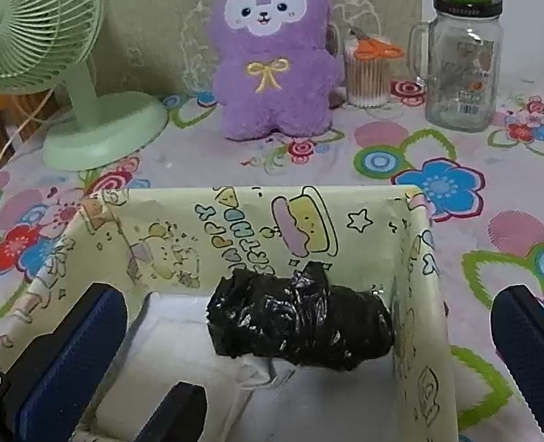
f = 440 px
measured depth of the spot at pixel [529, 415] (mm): 206
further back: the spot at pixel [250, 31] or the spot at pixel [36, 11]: spot at pixel [250, 31]
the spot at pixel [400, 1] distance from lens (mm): 483
